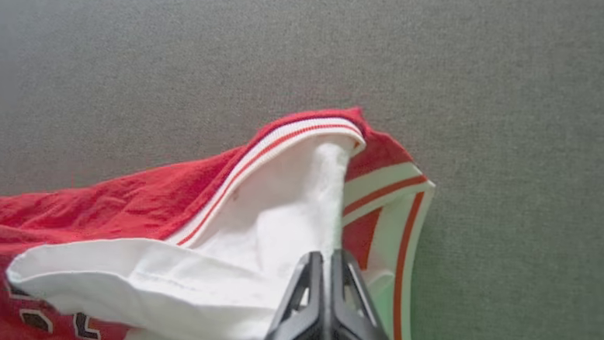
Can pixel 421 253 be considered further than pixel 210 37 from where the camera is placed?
No

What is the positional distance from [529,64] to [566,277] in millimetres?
107

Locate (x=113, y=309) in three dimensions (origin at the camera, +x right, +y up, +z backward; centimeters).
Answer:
(-7.0, -5.2, -14.3)

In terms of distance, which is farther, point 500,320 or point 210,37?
point 210,37

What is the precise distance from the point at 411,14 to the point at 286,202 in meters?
0.144

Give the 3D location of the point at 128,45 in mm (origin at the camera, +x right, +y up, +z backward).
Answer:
(-124, 89, -289)

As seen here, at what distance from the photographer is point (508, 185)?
17.5cm

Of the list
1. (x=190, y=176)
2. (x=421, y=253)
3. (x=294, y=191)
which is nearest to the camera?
(x=294, y=191)

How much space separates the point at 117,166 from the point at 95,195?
0.103 ft

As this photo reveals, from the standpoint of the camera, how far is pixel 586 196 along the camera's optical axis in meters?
0.163

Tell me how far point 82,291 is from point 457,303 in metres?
0.153

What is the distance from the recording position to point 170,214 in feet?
0.653

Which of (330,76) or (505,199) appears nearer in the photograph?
(505,199)

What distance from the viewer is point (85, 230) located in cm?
21.2

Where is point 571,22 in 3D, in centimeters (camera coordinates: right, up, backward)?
(14.0, 7.7, -19.7)

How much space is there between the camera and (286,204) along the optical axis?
0.499 feet

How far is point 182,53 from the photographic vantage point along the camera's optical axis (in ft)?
0.880

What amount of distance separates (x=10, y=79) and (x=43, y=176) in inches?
4.46

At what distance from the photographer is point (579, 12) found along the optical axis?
19.9cm

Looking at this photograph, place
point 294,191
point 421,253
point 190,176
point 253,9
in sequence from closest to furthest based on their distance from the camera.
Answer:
point 294,191 < point 421,253 < point 190,176 < point 253,9

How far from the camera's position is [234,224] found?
6.48 inches

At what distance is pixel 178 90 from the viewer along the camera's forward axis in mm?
256

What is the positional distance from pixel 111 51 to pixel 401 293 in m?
0.261
